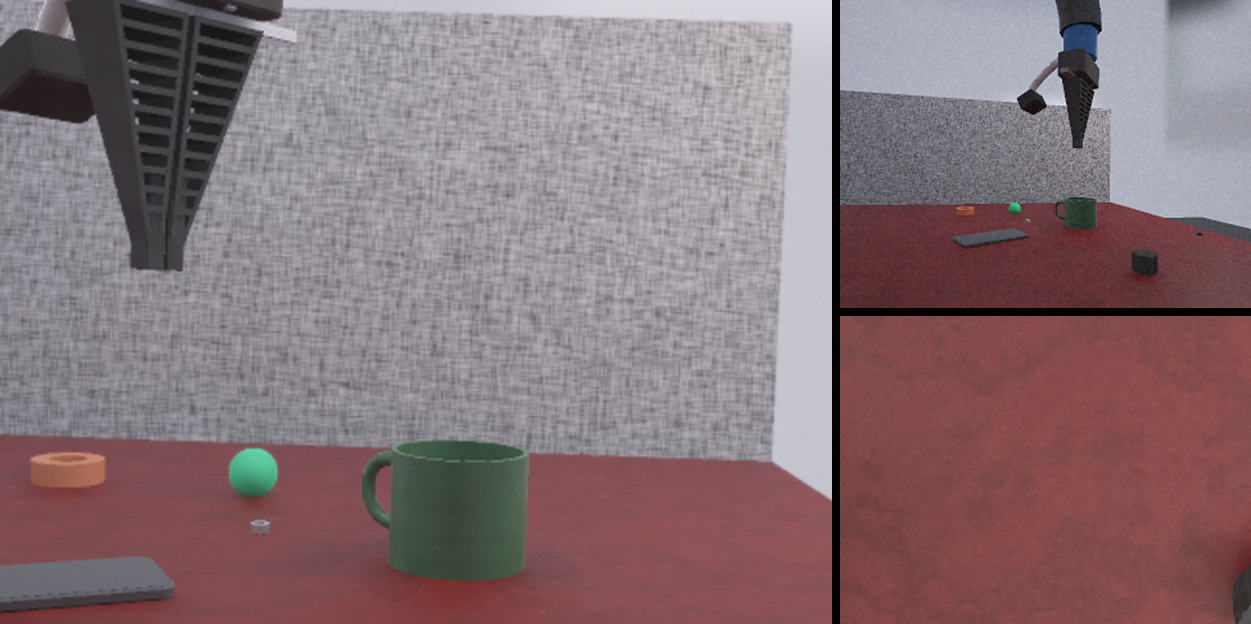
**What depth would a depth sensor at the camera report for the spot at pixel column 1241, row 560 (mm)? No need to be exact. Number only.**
299

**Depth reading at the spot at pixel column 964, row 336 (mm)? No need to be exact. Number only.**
279

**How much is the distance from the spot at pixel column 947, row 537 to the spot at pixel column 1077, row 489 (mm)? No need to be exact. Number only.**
67

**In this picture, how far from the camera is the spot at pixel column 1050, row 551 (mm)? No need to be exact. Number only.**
313

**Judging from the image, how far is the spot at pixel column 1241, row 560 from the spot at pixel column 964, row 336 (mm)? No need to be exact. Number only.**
155

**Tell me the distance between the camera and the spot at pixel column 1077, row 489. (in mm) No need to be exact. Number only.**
298

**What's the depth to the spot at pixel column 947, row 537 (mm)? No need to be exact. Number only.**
319

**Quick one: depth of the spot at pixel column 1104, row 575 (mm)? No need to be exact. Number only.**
314

